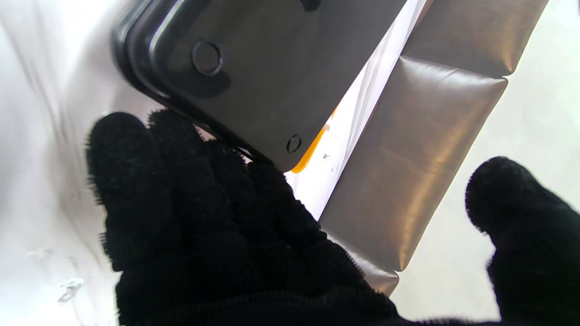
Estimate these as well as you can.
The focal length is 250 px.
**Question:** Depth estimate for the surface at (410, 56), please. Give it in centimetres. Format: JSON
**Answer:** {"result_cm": 50.5}

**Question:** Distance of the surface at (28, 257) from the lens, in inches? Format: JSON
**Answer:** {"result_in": 5.5}

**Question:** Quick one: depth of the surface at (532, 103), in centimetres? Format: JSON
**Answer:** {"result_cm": 39.0}

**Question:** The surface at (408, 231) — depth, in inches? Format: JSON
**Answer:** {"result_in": 16.9}

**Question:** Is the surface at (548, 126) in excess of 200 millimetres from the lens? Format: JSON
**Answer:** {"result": true}

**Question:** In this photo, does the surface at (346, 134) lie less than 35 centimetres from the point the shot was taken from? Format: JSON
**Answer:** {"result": false}

